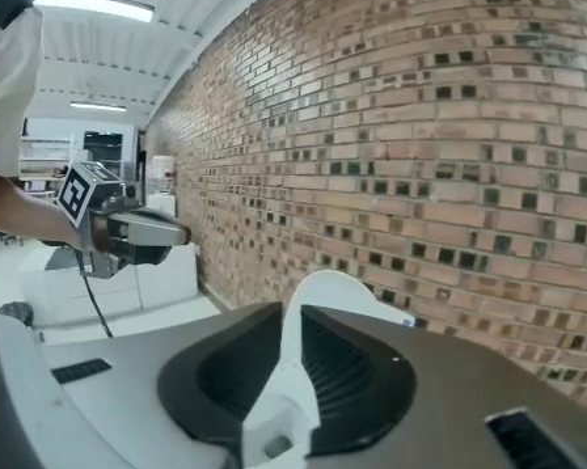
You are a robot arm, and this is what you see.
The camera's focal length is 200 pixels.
Question: Who's farther from the camera here, the spot at pixel x=126, y=153 or the spot at pixel x=240, y=36? Reply in plain English.
Answer: Measured from the camera, the farther of the spot at pixel x=126, y=153 and the spot at pixel x=240, y=36 is the spot at pixel x=126, y=153.

Question: Tell me the distance from the viewpoint to the spot at pixel x=152, y=47. Reply in plain English.
Answer: The camera is separated from the spot at pixel x=152, y=47 by 1.65 m.

Question: The spot at pixel x=125, y=109 — depth? Reply in plain English.
Answer: The camera's distance to the spot at pixel x=125, y=109 comes out to 2.82 m.

Question: Tell me the distance from the camera to the spot at pixel x=448, y=182. Reply in plain English.
Answer: The camera sees the spot at pixel x=448, y=182 at a depth of 0.47 m.

Question: So how far away from us is the spot at pixel x=298, y=218 in this picture? Reply in plain English.
Answer: The spot at pixel x=298, y=218 sits 0.88 m from the camera.

Question: Determine whether the spot at pixel x=218, y=184 is positioned at a distance of less than 0.8 m from the camera. Yes or no?
Answer: no

